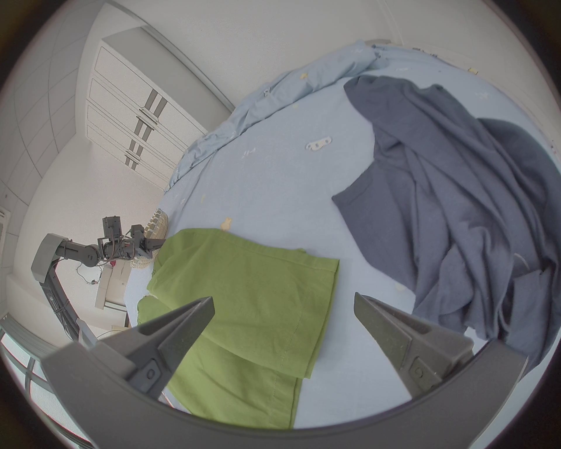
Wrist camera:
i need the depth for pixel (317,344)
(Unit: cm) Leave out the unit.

10.6

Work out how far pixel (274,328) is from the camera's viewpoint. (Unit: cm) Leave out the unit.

12.7

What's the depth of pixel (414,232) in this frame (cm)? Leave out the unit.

10.4

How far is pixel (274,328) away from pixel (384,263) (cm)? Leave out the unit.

11.7

